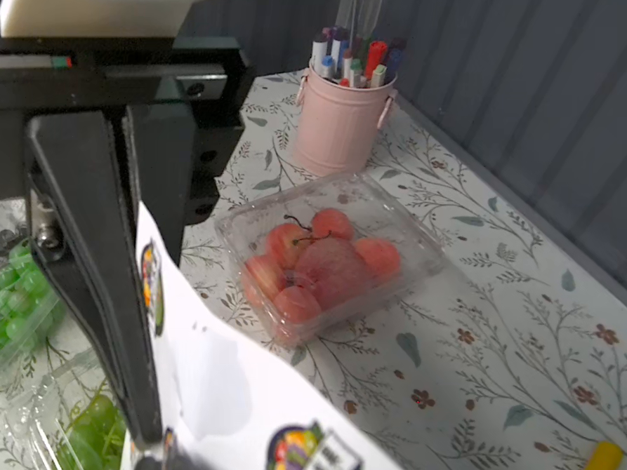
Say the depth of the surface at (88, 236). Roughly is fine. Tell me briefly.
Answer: The depth of the surface at (88, 236) is 4 inches.
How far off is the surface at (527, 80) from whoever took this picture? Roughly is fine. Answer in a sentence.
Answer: By my estimate, the surface at (527, 80) is 25 inches from the camera.
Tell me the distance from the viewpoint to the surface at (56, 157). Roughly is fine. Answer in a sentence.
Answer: By my estimate, the surface at (56, 157) is 4 inches from the camera.
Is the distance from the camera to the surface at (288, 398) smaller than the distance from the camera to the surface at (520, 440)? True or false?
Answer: true
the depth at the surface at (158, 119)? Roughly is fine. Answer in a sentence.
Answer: The distance between the lens and the surface at (158, 119) is 5 inches.
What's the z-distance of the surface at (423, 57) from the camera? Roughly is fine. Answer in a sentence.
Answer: Measured from the camera, the surface at (423, 57) is 30 inches away.
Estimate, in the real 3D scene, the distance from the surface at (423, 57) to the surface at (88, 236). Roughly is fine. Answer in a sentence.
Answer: The segment joining the surface at (423, 57) and the surface at (88, 236) has a length of 29 inches.
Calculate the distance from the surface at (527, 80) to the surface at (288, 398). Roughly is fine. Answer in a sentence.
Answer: The surface at (288, 398) lies at a distance from the surface at (527, 80) of about 25 inches.
